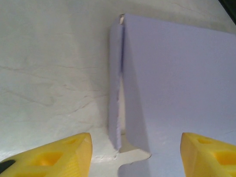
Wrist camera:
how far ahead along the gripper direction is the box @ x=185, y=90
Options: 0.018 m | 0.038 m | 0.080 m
0.080 m
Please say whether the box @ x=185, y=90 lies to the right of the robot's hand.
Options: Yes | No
Yes
